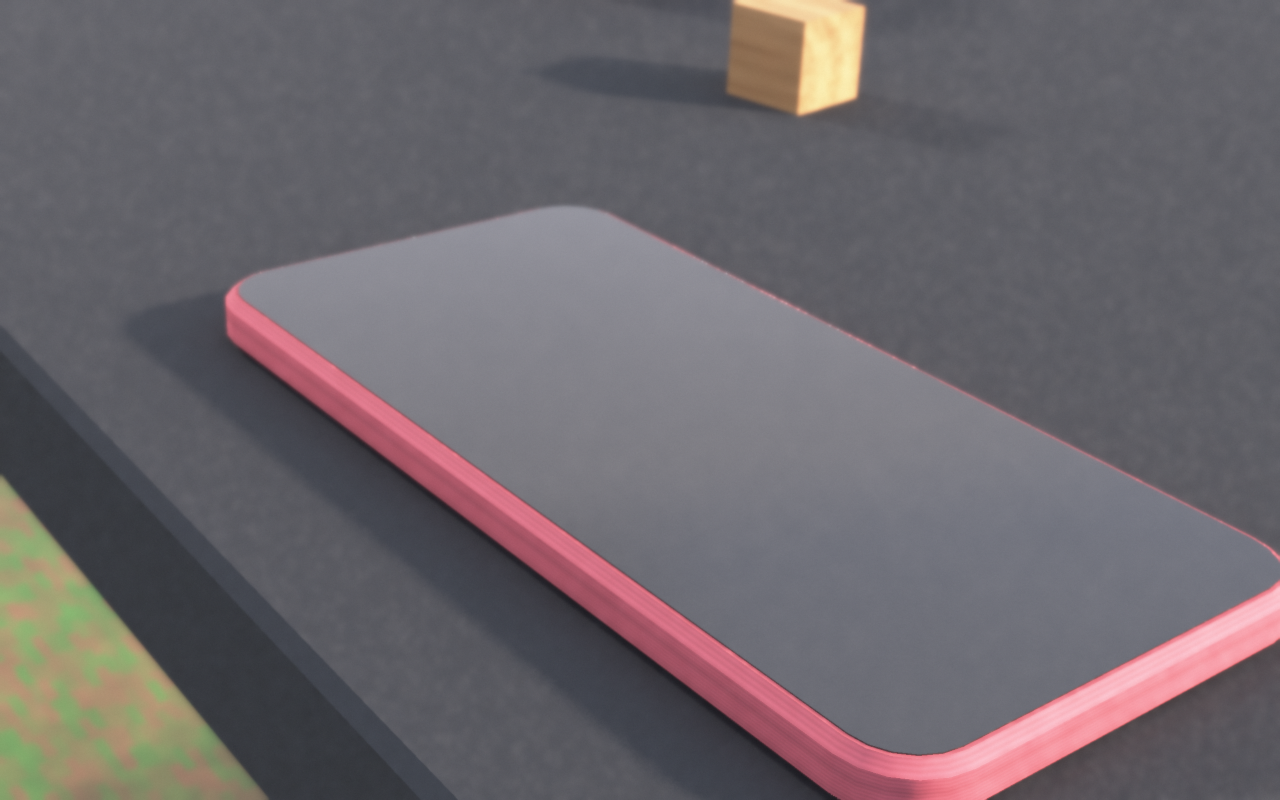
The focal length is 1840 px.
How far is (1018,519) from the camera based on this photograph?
23.1 cm

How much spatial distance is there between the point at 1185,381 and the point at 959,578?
89mm

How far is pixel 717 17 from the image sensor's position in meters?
0.476

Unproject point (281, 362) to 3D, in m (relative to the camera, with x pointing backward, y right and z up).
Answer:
(-0.272, -0.053, 0.006)

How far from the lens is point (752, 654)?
20.2cm

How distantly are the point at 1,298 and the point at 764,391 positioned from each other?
0.418 feet

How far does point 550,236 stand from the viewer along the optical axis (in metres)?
0.311

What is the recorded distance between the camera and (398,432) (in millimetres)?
248

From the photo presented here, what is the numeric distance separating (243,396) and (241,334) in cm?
1.4

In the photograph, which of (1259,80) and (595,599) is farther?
(1259,80)

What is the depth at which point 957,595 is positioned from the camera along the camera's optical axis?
215 mm

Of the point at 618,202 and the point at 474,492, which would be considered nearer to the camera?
the point at 474,492

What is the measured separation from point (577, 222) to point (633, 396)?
67 millimetres

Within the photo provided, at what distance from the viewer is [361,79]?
1.358ft

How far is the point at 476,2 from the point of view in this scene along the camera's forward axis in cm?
47.9

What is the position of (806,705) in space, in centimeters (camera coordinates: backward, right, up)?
(-19.4, 1.8, -3.2)

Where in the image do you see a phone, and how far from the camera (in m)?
(769, 499), 0.233 m

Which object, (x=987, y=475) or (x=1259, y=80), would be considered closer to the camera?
(x=987, y=475)
